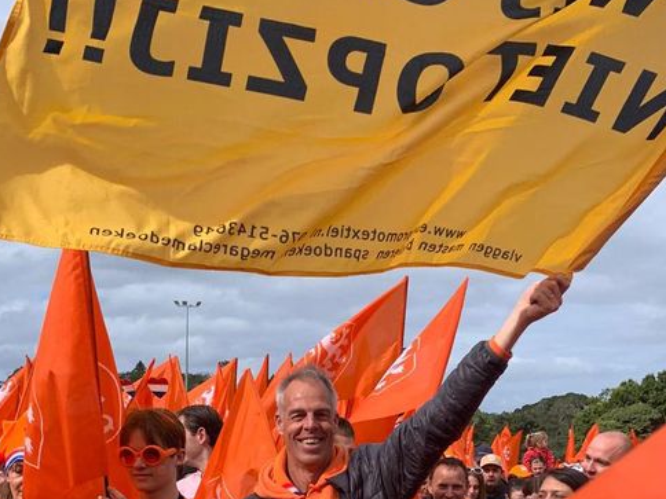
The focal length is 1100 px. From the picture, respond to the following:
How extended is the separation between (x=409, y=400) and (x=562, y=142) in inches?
162

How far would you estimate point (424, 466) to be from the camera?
3.90 metres

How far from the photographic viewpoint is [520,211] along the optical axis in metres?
4.23

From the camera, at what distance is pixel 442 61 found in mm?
4214

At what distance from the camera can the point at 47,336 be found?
608cm

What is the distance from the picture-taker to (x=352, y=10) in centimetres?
408

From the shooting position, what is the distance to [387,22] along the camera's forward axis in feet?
13.5

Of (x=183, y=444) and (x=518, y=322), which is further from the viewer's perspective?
(x=183, y=444)

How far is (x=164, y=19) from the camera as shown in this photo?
392cm

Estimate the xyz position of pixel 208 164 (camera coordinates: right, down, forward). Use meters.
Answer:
(-0.45, -0.31, 3.99)

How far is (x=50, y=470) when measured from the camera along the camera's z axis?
19.0ft

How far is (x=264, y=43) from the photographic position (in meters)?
3.99

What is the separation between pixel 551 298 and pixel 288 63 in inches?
50.2

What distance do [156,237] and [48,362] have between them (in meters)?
2.45

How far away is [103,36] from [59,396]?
2704mm

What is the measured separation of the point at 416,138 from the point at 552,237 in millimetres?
645

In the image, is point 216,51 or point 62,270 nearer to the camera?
point 216,51

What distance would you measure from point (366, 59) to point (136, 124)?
892mm

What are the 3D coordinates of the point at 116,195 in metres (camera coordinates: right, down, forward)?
(-0.76, -0.19, 3.87)

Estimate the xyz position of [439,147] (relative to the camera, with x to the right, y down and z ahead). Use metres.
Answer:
(0.41, -0.40, 4.30)

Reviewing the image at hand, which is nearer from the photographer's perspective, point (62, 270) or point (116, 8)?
point (116, 8)
